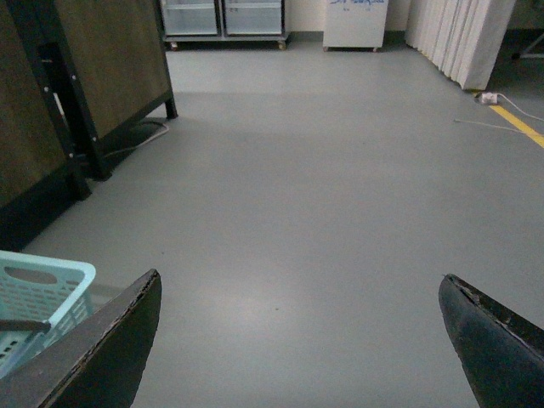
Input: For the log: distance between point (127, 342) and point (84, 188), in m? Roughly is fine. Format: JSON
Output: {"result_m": 1.20}
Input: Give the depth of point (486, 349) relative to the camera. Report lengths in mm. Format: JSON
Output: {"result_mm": 81}
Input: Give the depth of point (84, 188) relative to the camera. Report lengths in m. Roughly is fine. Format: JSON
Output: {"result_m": 1.12}
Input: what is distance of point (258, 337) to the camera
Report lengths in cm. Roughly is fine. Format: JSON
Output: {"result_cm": 68}
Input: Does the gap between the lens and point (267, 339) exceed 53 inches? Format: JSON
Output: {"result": false}
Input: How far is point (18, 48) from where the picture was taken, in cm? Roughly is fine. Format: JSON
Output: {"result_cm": 86}
